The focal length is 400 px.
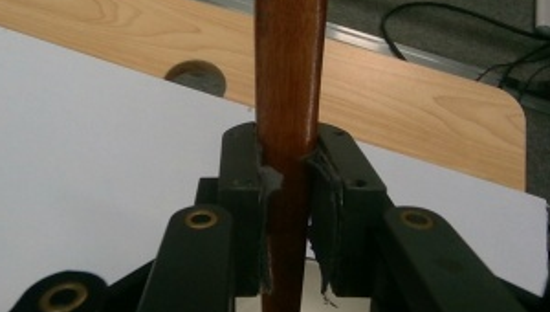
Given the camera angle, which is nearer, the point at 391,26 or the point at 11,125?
the point at 11,125

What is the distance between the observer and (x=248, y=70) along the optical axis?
318mm

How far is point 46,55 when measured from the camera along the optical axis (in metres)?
0.28

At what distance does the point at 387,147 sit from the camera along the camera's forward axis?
0.30 meters

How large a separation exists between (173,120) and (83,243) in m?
0.10

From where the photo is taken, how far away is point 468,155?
0.30 m

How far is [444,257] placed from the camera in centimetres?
6.4

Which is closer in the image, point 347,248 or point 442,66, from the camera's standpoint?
point 347,248

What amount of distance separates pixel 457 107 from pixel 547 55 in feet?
3.78

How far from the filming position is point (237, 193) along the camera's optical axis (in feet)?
0.25

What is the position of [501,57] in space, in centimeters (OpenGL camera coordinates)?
(67.1, 29.3, -121.1)

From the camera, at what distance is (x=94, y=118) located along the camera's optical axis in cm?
26.3

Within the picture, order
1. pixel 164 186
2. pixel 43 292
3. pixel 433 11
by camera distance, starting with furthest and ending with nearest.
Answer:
pixel 433 11 > pixel 164 186 > pixel 43 292

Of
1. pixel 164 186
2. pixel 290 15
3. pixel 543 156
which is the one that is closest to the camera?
pixel 290 15

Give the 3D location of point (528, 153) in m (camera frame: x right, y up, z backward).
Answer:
(0.645, 0.009, -1.056)

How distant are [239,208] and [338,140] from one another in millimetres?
34

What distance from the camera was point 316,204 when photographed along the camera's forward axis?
3.61 inches

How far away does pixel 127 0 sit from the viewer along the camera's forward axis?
13.48 inches

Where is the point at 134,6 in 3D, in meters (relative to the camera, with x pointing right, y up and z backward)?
(-0.125, 0.133, -0.340)

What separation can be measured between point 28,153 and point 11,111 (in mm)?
38

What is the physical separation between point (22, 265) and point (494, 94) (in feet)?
1.16

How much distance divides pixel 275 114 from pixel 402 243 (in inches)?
1.45

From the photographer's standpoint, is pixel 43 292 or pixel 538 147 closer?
pixel 43 292
